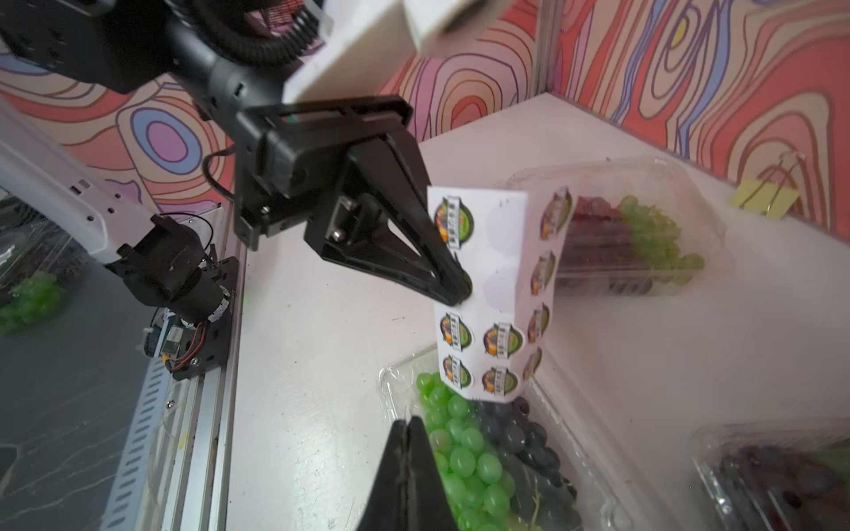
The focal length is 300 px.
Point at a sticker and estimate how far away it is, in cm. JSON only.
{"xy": [503, 338], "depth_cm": 15.1}
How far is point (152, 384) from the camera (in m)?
0.39
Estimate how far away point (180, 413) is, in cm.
35.8
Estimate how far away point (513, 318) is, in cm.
14.2
